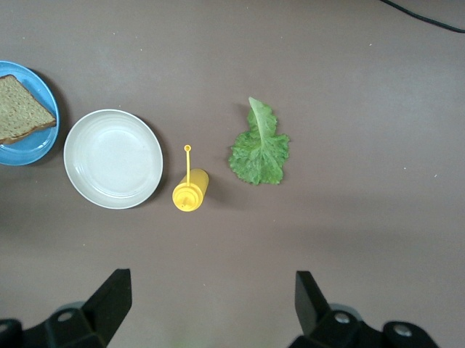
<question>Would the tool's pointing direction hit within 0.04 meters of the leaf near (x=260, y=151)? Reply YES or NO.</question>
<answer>NO</answer>
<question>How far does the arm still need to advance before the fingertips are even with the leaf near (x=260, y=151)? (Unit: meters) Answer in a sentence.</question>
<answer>The axial distance from the jaws to the leaf near (x=260, y=151) is 0.389 meters.</answer>
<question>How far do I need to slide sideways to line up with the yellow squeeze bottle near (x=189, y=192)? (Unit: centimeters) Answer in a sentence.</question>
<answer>The left/right displacement of the yellow squeeze bottle near (x=189, y=192) relative to the tool tip is 5.4 centimeters to the left.</answer>
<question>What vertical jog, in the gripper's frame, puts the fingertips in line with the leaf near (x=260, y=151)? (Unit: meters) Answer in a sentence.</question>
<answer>The up/down offset of the leaf near (x=260, y=151) from the tool axis, in the gripper's own frame, is 0.060 meters up.</answer>
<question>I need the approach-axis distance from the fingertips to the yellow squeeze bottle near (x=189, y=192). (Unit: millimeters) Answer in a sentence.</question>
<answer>The axial distance from the jaws to the yellow squeeze bottle near (x=189, y=192) is 268 millimeters.</answer>
